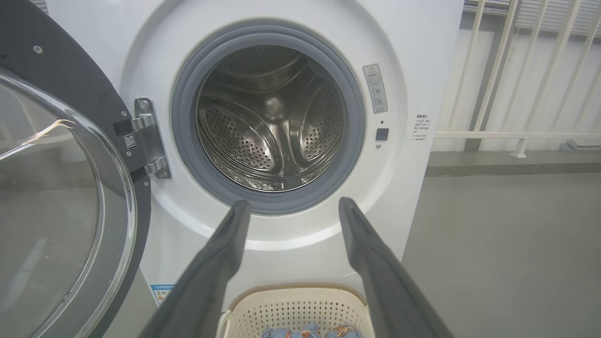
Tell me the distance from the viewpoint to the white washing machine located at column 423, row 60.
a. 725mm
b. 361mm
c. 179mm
b. 361mm
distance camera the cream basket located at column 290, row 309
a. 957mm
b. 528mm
b. 528mm
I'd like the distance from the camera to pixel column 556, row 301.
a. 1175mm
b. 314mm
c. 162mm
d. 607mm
d. 607mm
